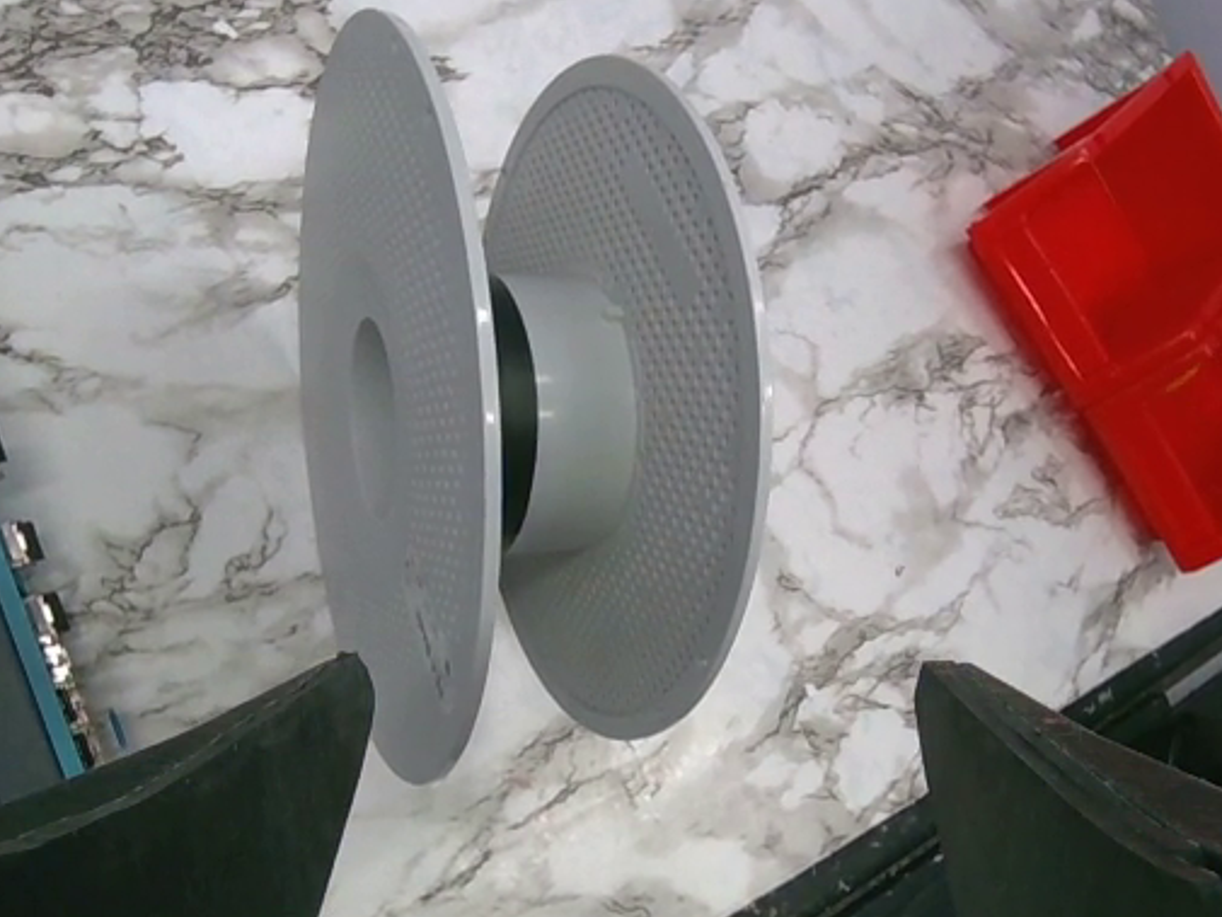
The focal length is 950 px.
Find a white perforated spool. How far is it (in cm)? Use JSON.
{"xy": [615, 199], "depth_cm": 25.5}
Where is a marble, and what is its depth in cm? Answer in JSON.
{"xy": [110, 127], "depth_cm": 33.1}
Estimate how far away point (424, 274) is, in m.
0.198
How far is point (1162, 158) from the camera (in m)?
0.576
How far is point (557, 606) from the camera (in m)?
0.316
